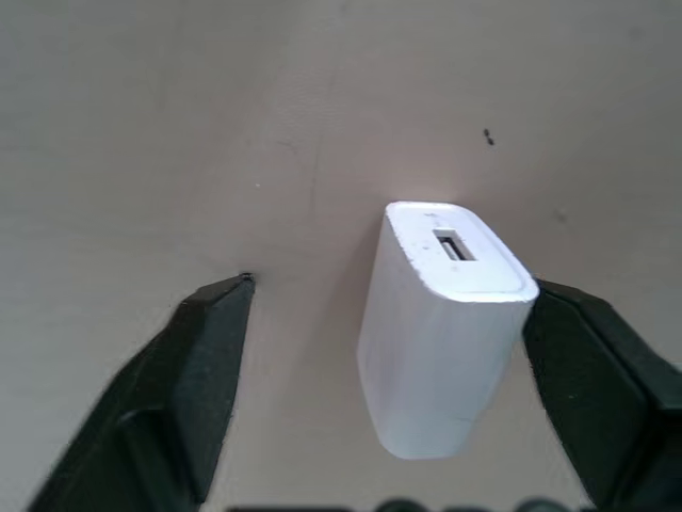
camera to the white charger at pixel (449, 331) distance pls
(Unit: cm) Answer: About 8 cm.
distance from camera to the spot at pixel (665, 377) in cm? Answer: I'd estimate 6 cm.
Estimate the distance that separates the spot at pixel (518, 217) and the white charger at pixel (449, 331). (Unit: cm) Answer: ~5 cm
Tell me the distance from the camera to the spot at pixel (150, 120). (Unit: cm) Answer: 9 cm.
Next, the distance between the spot at pixel (530, 193) and the spot at pixel (437, 126). (Unit: cm) Answer: It comes to 3 cm.
From where this photo was taken, how far away is the spot at pixel (340, 99) in cm? Answer: 9 cm from the camera.
What's the distance to the spot at pixel (530, 193) from the camera position in cm? Answer: Around 11 cm.
So how far away from us is the spot at pixel (518, 217) in this picture in cm? Answer: Estimated at 11 cm.
